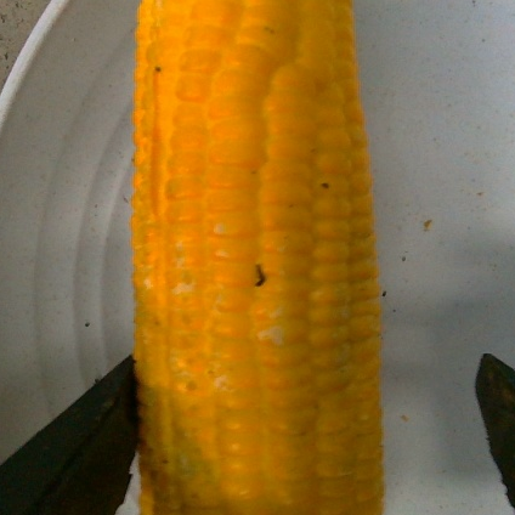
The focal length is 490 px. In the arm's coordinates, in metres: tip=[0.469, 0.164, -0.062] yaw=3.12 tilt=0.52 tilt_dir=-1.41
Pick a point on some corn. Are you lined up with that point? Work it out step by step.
Corn: pixel (254, 264)
Spot straight below the gripper: (298, 365)
Offset right in the picture ~ -0.006 m
Offset up in the picture ~ 0.022 m
Picture right, in the arm's axes = (cos(yaw), sin(yaw)) = (cos(3.12), sin(3.12)) = (-1.000, 0.022)
Picture up, in the arm's axes = (-sin(yaw), cos(yaw)) = (-0.022, -1.000)
Move = offset right * picture right + offset up * picture up = -0.006 * (-1.000, 0.022) + 0.022 * (-0.022, -1.000) = (0.006, -0.022) m
Target = tip + move = (0.469, 0.164) + (0.006, -0.022) = (0.475, 0.142) m
Distance to move = sqrt(0.006**2 + (-0.022)**2) = 0.023 m
Lined up (within 0.02 m)? 0.023 >= 0.02, so no
